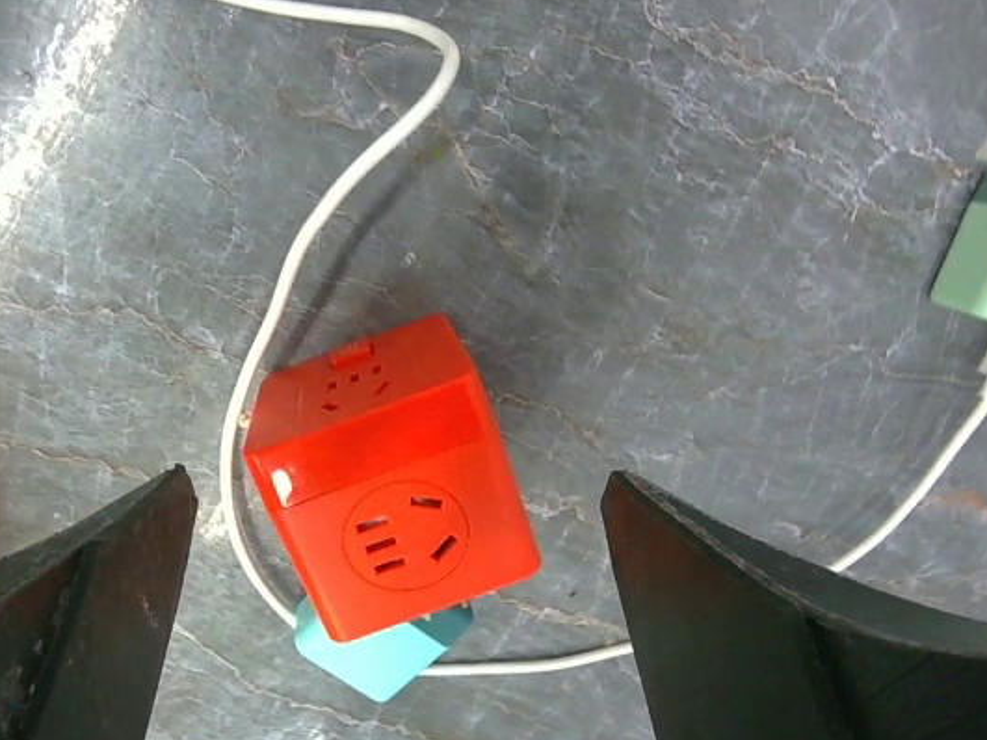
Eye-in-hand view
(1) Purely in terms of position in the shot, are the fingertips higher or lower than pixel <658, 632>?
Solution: Higher
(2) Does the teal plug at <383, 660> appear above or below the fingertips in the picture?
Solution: Below
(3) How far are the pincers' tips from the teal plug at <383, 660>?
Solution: 0.106 m
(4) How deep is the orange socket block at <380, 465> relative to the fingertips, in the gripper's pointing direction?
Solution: 0.017 m
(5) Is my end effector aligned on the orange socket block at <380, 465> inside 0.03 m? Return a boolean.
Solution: True
